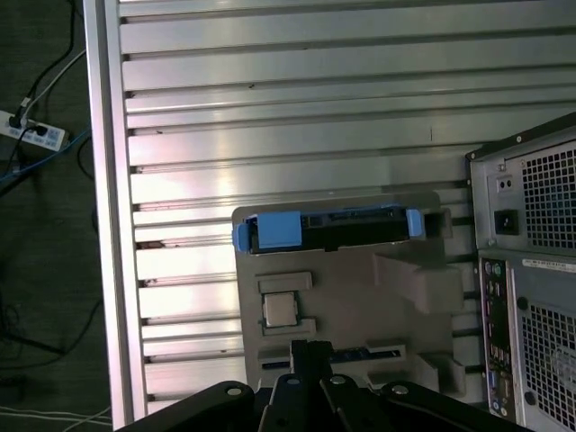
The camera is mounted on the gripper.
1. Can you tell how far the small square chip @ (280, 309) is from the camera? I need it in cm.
35.8 cm
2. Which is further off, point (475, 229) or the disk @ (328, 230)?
point (475, 229)
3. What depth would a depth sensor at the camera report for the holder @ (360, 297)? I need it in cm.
36.9 cm
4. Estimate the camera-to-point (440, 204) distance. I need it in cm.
38.2 cm
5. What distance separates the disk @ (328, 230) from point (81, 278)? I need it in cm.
121.6 cm
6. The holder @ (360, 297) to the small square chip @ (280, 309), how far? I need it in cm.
8.4 cm
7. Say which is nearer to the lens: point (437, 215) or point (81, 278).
point (437, 215)
